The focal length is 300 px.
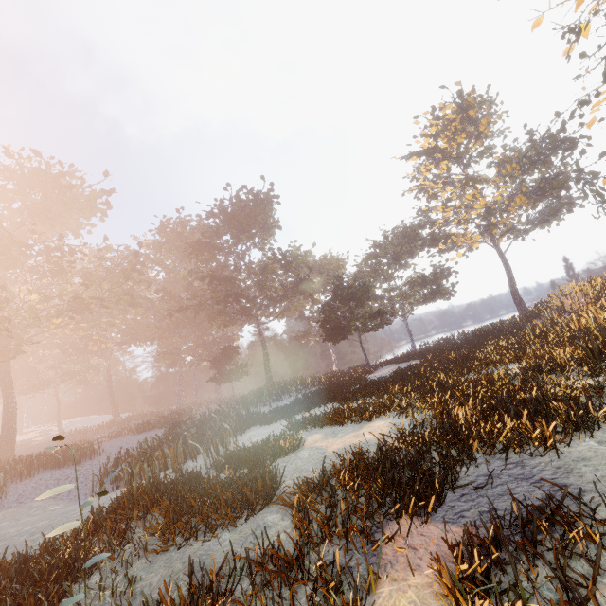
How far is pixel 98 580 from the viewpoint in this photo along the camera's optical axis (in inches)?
189

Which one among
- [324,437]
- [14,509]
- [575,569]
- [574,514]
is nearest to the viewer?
[575,569]

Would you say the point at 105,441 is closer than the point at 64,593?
No

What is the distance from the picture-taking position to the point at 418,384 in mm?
12062

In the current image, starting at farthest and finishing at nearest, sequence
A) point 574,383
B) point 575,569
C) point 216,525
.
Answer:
point 574,383, point 216,525, point 575,569

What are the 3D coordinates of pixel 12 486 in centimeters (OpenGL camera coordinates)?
(-1708, -1078, -1783)

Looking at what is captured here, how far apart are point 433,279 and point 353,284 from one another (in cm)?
1720

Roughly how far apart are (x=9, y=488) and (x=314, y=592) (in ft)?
76.8

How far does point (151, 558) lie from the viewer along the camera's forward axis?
5.09 m

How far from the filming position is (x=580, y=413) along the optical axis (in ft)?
18.2

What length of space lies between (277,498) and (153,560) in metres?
2.19

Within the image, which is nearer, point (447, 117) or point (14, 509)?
point (14, 509)

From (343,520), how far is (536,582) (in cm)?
223

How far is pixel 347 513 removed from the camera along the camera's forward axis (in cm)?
455

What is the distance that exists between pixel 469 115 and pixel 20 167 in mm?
53342

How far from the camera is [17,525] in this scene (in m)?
10.4

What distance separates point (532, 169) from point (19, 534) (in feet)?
163

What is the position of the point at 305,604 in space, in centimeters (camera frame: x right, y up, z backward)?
(3, -333, -334)

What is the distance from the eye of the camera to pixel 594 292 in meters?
22.9

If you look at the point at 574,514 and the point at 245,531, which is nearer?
the point at 574,514

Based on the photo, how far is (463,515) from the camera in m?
4.04

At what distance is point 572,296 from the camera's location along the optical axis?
2528 centimetres

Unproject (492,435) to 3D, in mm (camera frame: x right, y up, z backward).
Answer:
(3777, -2628, -6027)
